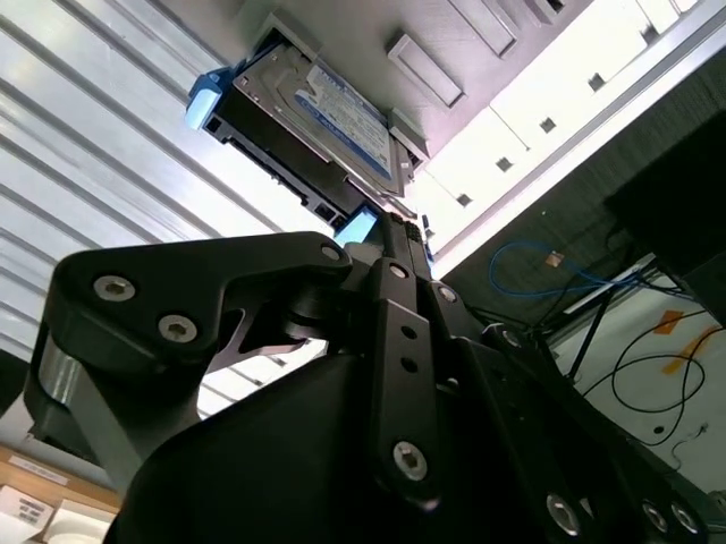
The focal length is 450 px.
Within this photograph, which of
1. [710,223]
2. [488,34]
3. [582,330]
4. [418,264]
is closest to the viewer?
[418,264]

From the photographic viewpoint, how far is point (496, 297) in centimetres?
142.6

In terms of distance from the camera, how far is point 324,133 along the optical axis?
0.626ft

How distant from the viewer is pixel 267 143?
0.172 meters

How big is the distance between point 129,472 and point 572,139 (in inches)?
13.54

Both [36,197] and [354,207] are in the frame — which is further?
[36,197]

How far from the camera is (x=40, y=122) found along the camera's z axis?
1.056 ft

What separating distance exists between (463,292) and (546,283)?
0.841ft

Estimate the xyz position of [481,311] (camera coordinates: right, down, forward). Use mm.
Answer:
(384, 133, 1443)

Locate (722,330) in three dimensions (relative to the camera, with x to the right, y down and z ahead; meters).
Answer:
(1.048, 0.177, 1.292)

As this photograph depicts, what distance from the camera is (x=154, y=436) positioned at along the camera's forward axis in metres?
0.067

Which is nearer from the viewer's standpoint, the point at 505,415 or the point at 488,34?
the point at 505,415

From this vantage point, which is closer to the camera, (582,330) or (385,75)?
(385,75)

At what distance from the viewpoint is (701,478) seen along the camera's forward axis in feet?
5.621

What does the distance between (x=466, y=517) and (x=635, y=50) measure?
33.2cm

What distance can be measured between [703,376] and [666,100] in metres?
0.880

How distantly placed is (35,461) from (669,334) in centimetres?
152.6

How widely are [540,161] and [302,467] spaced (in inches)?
12.78

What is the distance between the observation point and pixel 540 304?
4.713 feet

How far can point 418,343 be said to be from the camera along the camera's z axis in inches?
3.63

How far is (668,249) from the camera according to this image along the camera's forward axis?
1.023 metres

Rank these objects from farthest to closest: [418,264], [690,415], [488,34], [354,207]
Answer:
[690,415] > [488,34] > [354,207] > [418,264]

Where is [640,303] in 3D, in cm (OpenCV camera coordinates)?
(78.5, 9.4, 125.4)
